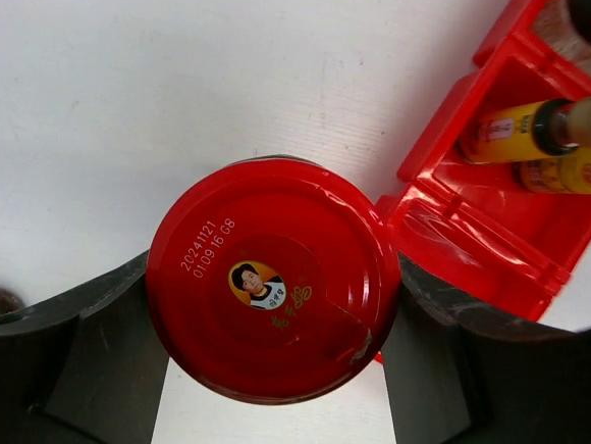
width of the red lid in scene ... 6.5 cm.
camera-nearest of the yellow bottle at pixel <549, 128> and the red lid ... The red lid.
